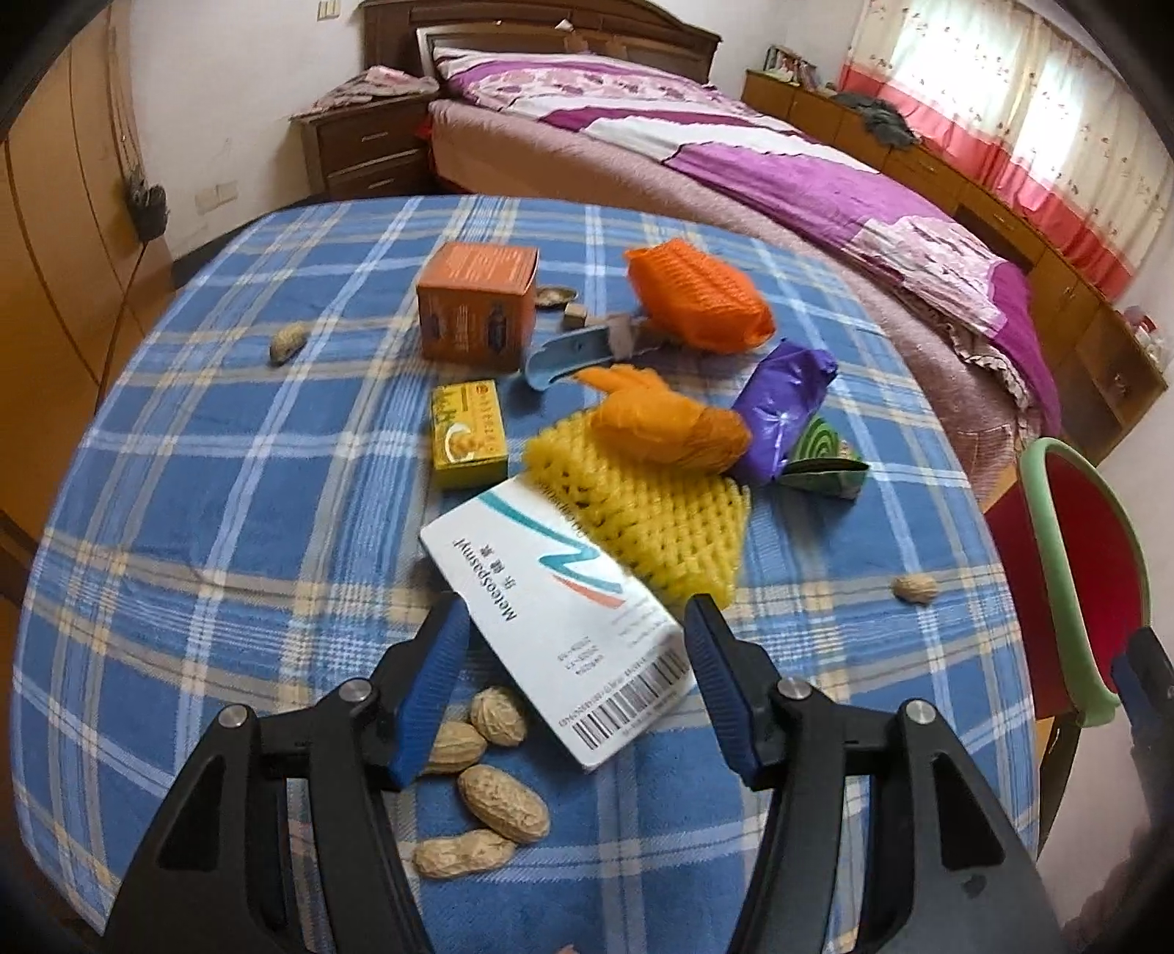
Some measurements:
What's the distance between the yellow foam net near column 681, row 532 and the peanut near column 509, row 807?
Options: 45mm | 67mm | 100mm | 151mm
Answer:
100mm
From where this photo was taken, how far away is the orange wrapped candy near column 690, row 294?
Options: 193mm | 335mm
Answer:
193mm
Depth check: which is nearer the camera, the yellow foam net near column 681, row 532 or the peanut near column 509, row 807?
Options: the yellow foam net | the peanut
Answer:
the peanut
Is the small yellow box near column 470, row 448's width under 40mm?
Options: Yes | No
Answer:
Yes
